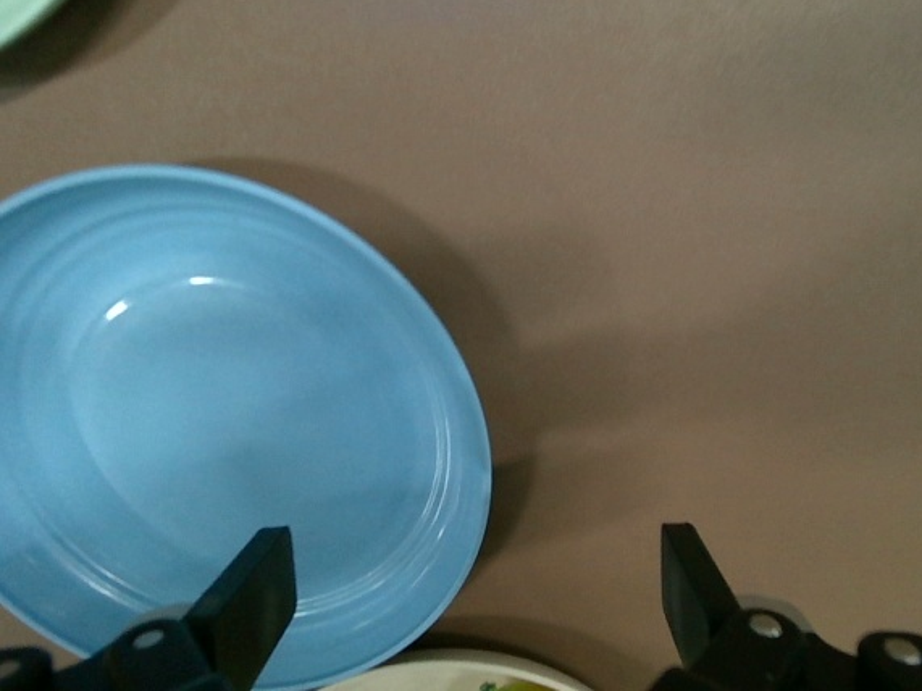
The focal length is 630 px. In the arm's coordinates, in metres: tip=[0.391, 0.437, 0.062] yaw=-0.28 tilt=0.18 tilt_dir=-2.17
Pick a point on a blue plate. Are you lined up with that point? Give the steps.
Blue plate: at (223, 372)
Going straight down, the gripper lands at: (492, 461)
Error right in the image ≈ -0.092 m
Error up in the image ≈ 0.023 m
Image right, in the arm's axes = (cos(yaw), sin(yaw)) = (cos(-0.28), sin(-0.28)) = (0.961, -0.276)
Image up, in the arm's axes = (-sin(yaw), cos(yaw)) = (0.276, 0.961)
Move = error right * image right + error up * image up = -0.092 * (0.961, -0.276) + 0.023 * (0.276, 0.961) = (-0.082, 0.047) m
Target = tip + move = (0.391, 0.437) + (-0.082, 0.047) = (0.309, 0.484) m
Length of the move = sqrt((-0.082)^2 + 0.047^2) = 0.095 m
Lined up (within 0.02 m)? 0.095 >= 0.02, so no
